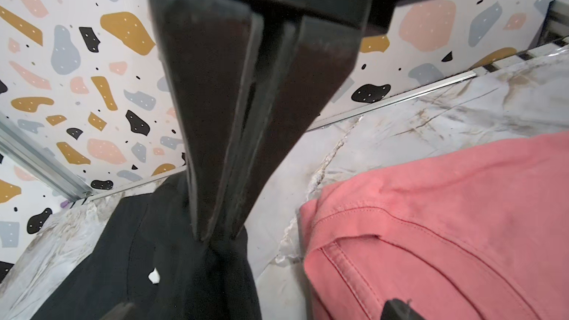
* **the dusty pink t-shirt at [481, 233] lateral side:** right
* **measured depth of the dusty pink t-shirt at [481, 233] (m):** 0.139
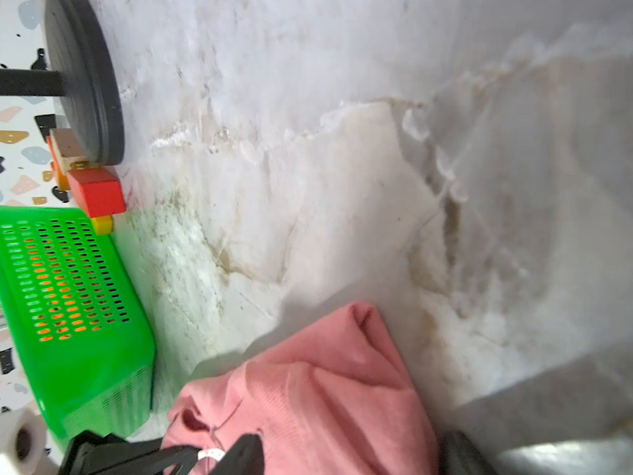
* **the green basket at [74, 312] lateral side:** left
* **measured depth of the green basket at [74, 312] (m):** 0.314
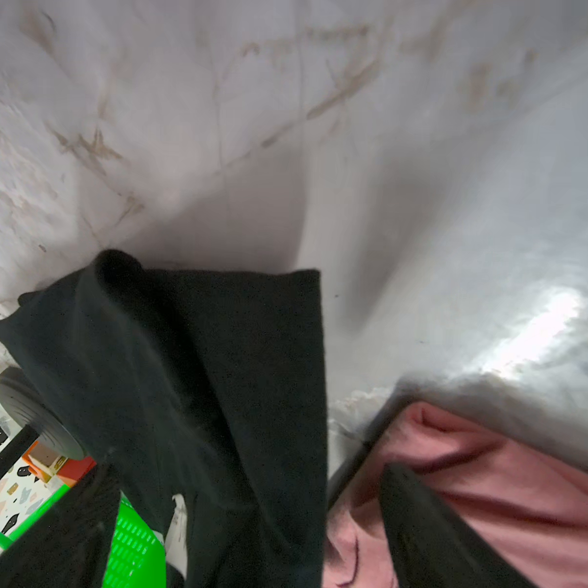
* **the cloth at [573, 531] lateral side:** right
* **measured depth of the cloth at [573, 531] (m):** 0.093
